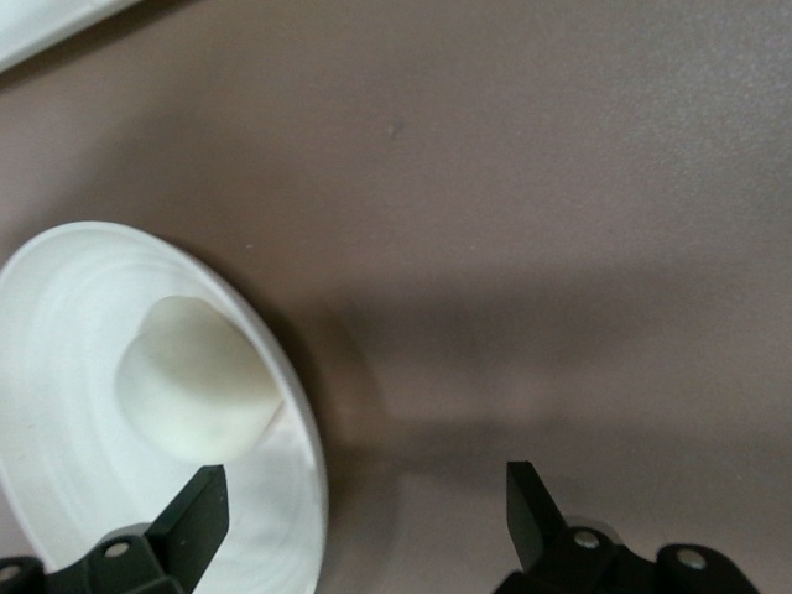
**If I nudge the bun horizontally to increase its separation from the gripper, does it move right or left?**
left

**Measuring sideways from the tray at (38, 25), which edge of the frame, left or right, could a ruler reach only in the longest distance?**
right

